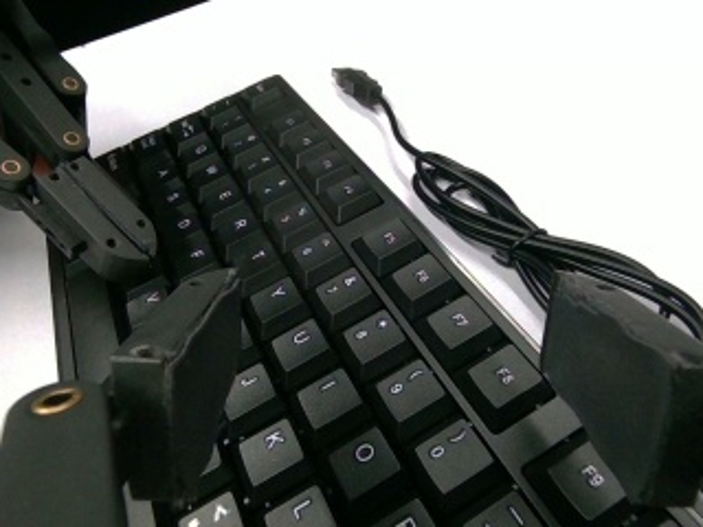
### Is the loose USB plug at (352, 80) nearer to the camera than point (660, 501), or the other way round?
point (660, 501)

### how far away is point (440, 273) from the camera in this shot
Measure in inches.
5.6

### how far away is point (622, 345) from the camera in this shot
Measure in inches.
2.8

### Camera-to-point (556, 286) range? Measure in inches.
3.6

